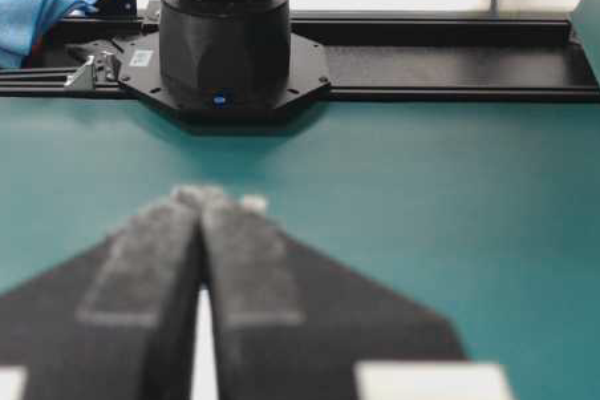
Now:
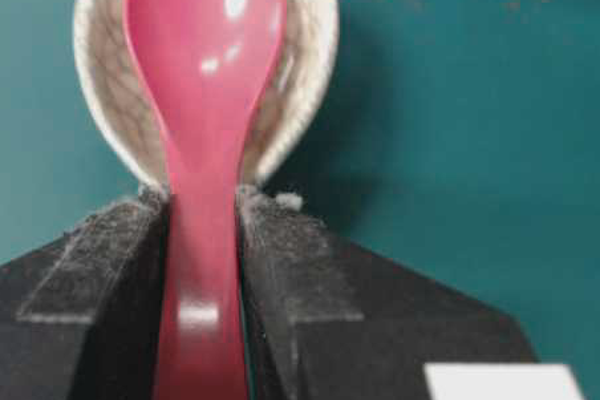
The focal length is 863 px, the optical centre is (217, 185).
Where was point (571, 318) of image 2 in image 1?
out of view
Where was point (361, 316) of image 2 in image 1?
on the gripper
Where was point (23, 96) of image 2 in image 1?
out of view
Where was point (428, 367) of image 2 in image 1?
on the gripper
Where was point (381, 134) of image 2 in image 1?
out of view
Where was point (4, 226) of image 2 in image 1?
out of view
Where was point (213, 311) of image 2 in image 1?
out of view
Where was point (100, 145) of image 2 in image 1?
out of view
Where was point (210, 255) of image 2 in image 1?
out of view
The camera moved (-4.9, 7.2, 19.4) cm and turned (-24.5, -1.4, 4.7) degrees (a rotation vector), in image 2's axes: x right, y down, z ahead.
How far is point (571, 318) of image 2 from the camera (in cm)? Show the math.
Match in image 1: out of view, so can't triangulate
Estimated depth ≈ 18.7 cm
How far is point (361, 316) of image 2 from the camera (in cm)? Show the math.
Match in image 1: it moves with the camera, so can't triangulate
Estimated depth ≈ 9.1 cm
